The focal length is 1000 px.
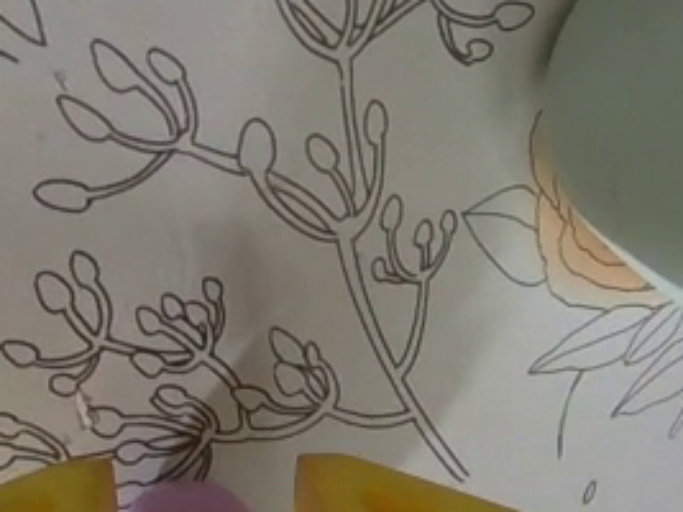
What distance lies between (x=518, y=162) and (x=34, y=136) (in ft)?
0.183

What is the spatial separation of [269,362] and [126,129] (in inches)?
1.23

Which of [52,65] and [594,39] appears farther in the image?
[594,39]

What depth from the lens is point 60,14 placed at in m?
0.084

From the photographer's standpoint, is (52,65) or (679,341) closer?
(52,65)

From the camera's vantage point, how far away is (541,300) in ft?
0.412

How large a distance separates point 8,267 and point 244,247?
0.078ft

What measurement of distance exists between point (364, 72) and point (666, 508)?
0.084m

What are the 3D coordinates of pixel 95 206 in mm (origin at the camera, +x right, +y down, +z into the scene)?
(-23, -5, 92)

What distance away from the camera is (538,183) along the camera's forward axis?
11.9cm

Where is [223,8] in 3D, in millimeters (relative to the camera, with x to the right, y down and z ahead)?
(-11, -23, 91)

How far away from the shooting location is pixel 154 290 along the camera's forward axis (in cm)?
9.8

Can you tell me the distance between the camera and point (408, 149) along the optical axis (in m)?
0.108

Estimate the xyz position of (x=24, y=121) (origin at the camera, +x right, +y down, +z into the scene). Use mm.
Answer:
(-28, -12, 85)

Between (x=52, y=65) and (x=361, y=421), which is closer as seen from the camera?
(x=52, y=65)

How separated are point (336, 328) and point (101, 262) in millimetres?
29

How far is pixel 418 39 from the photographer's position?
10.4 cm

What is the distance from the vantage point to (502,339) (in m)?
0.125

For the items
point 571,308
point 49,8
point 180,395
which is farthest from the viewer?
point 571,308

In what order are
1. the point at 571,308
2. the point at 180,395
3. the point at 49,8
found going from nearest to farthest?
the point at 49,8 → the point at 180,395 → the point at 571,308

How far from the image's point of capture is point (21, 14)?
82 mm

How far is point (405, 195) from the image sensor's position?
0.110 meters

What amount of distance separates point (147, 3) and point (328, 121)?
0.077 feet
